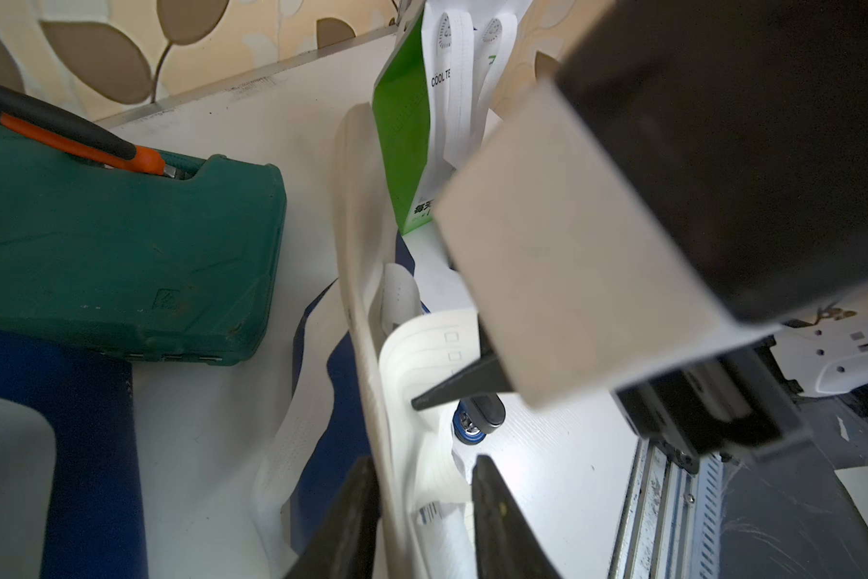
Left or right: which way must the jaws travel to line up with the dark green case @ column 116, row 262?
left
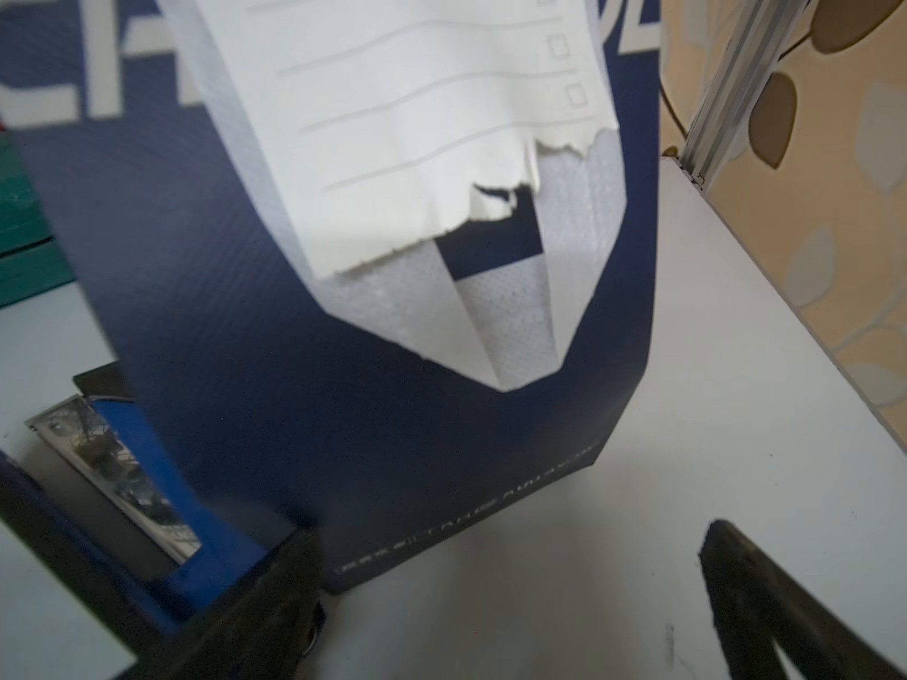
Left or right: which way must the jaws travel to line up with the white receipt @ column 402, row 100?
left
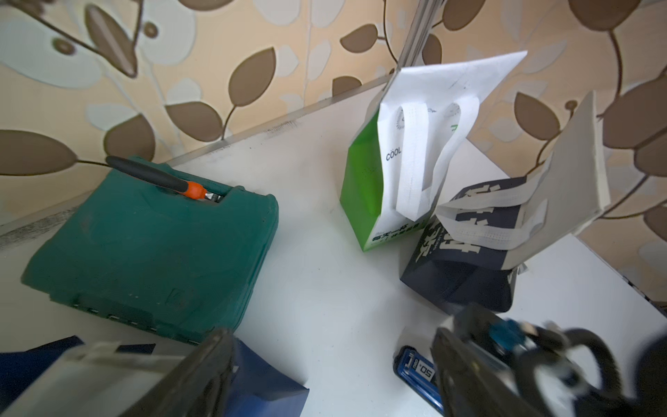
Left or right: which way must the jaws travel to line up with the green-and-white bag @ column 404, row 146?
right
